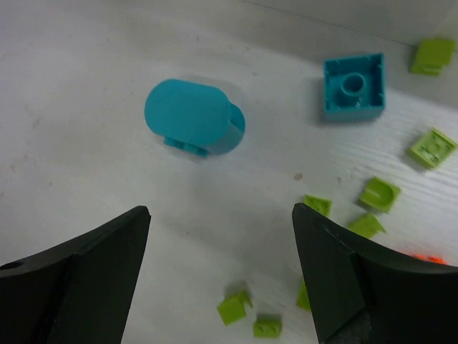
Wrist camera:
To line up with the stray green brick at pixel (431,150), should the gripper head left or head right?
Right.
In this photo, with respect to the stray green brick at pixel (431,150), does the tiny green brick at pixel (265,327) appear left or right?
Left.
Going by the image alone, is the tiny green brick at pixel (265,327) on the right or the left of the lime-green brick at pixel (434,53)?
Left.
On screen, is the lime-green brick at pixel (434,53) positioned down or up compared with the tiny green brick at pixel (265,327)?
Up.
